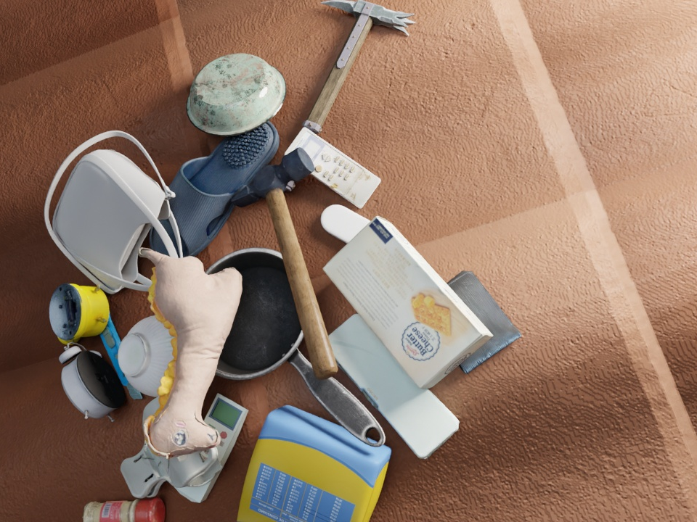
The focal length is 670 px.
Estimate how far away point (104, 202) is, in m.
0.910
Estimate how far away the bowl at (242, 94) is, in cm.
99.9
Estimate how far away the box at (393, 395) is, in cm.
86.3
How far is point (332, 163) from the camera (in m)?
0.947
